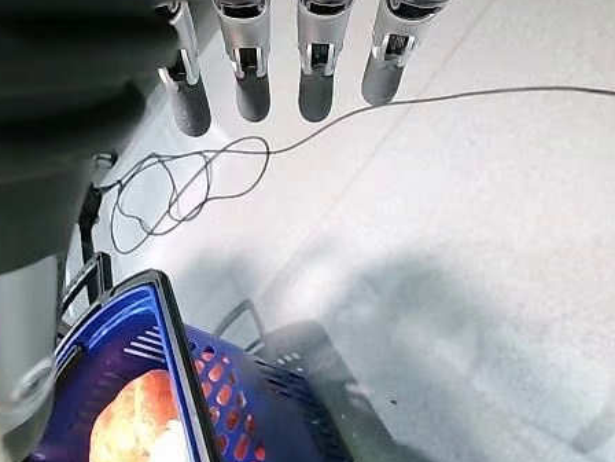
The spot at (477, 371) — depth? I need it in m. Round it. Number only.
0.62
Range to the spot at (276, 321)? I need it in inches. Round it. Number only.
35
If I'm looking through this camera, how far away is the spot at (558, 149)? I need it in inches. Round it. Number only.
26
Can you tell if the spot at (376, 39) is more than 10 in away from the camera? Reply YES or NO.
NO
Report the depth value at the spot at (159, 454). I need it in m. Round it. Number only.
0.43
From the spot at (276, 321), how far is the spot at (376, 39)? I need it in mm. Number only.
766
